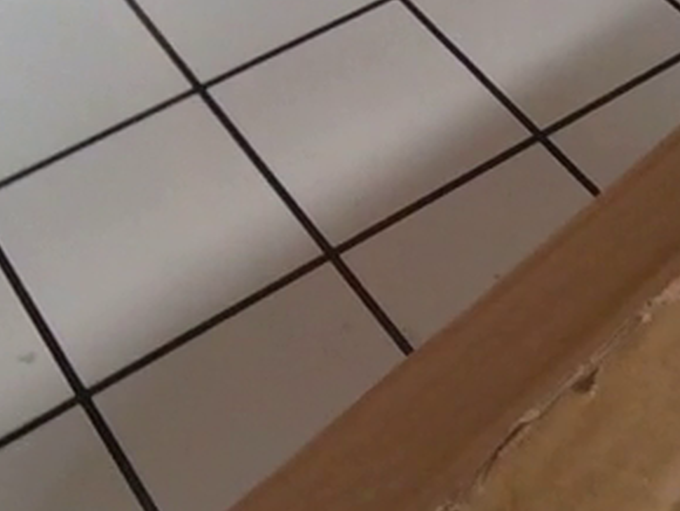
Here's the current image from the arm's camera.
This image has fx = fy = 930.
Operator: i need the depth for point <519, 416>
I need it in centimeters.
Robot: 12.1
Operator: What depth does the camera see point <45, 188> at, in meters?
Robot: 0.372
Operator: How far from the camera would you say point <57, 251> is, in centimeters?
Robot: 35.5
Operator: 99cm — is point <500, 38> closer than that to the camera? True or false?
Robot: True
